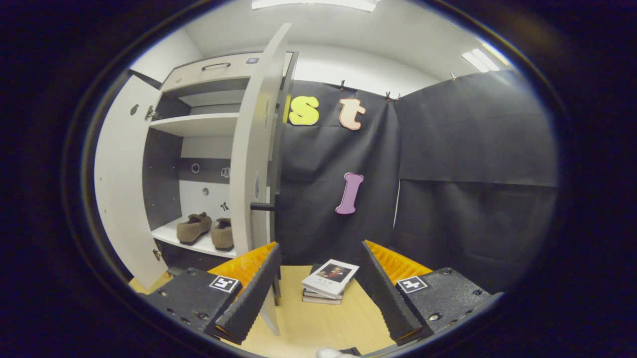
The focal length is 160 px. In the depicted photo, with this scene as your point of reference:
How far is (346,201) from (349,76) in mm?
1091

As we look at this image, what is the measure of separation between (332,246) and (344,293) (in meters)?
0.420

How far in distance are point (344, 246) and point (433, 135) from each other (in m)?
1.017

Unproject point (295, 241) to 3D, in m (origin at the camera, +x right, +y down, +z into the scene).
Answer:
(-0.155, 0.434, 0.957)

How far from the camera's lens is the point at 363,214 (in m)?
1.038

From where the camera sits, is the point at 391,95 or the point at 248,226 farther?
the point at 391,95

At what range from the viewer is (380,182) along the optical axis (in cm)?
103.4

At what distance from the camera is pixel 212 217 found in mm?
610

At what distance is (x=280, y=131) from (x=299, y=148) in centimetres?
58.2

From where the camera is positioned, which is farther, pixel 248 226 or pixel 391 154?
pixel 391 154

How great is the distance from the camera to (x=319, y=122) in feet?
3.137

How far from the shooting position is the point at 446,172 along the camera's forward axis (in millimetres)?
673

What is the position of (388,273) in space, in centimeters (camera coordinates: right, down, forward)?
(4.9, 7.3, 8.7)

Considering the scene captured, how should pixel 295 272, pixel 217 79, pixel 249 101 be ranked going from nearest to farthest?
pixel 249 101 → pixel 217 79 → pixel 295 272

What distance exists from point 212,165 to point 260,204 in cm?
61.3

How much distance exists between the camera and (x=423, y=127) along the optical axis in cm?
80.1

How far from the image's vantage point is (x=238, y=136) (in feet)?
0.425

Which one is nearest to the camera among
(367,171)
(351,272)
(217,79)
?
(217,79)

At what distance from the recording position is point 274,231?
1.268 feet

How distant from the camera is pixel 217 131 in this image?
494 millimetres

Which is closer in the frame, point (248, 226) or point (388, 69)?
point (248, 226)

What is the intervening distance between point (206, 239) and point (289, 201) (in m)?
0.564

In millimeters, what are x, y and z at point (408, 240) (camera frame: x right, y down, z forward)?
(623, 459, 914)
